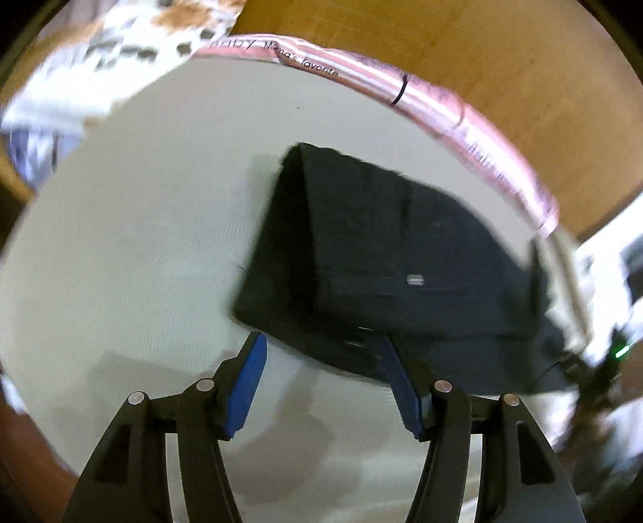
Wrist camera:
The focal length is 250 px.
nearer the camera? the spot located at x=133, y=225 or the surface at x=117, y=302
the surface at x=117, y=302
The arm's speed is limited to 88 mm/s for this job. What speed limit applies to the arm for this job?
88 mm/s
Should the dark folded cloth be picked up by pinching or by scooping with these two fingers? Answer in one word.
Pinching
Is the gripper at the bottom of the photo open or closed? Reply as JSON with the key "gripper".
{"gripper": "open"}
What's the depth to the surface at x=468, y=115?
390 millimeters
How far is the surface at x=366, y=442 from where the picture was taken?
154 millimeters
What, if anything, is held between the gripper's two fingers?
The gripper isn't holding anything.
